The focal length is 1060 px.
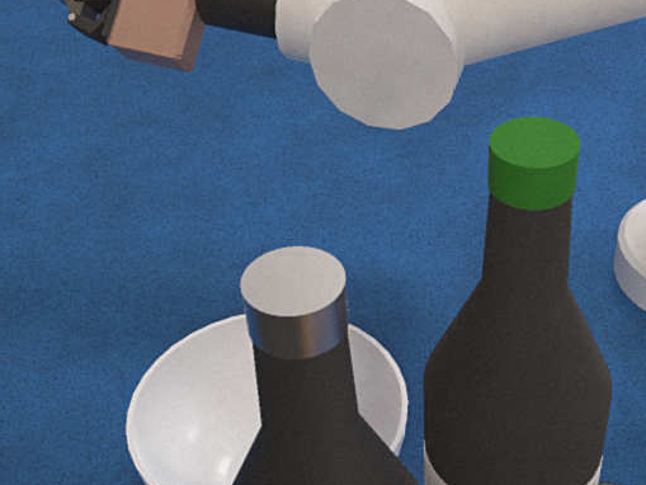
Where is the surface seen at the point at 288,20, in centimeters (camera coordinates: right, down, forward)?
(-2.0, -13.3, 64.9)

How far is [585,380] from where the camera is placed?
1.287ft

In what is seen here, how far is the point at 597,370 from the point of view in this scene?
40.0 cm

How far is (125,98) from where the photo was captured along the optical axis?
966mm

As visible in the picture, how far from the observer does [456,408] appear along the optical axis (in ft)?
1.312

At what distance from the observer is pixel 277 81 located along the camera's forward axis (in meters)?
0.971

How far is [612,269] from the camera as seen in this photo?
2.439 ft

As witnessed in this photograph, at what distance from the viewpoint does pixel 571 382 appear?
388mm

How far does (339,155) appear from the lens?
0.875 m

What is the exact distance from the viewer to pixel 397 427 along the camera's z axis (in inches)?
23.10
